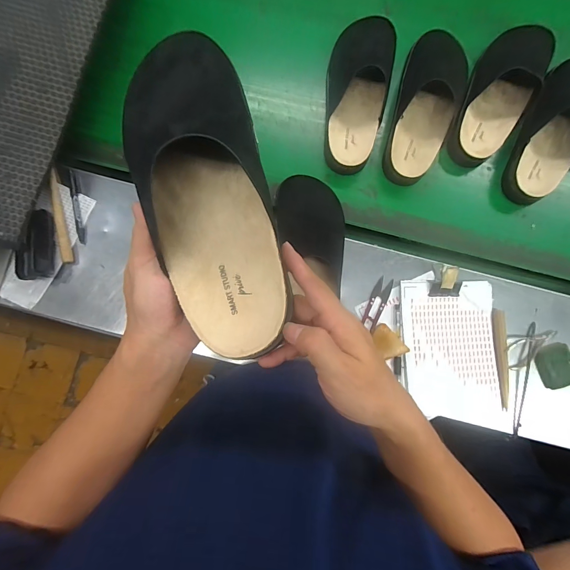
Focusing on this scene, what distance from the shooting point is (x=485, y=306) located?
538 mm

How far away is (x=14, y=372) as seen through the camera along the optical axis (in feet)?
4.032

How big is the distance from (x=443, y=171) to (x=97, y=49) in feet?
2.037

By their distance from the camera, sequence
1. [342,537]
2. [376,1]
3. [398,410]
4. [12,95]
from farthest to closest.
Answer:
[376,1] > [12,95] > [398,410] > [342,537]

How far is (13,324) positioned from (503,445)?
1.551 metres

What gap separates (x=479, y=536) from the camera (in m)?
0.257

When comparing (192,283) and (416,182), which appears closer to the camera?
(192,283)

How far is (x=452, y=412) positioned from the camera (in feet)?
1.693

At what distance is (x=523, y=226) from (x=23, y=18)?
0.897m

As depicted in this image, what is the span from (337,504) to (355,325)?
12.3 centimetres

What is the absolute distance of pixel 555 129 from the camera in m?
0.580

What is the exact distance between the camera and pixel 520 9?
63.9 centimetres

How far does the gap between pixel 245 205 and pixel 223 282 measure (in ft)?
0.204

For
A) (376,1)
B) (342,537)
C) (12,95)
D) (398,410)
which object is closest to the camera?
(342,537)

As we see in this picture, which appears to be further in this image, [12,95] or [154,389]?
[12,95]

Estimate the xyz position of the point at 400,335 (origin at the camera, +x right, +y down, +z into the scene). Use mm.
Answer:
(187, 82, 529)

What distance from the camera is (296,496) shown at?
0.745 feet

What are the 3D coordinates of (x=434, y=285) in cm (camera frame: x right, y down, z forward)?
(24.4, 0.1, 53.2)

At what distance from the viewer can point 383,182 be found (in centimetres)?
59.5

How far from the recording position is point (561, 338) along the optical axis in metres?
0.545

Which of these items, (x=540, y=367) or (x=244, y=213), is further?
(x=540, y=367)

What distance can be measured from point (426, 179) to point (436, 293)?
0.215m

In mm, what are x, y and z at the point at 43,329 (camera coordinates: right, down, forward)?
(-925, 170, 1254)
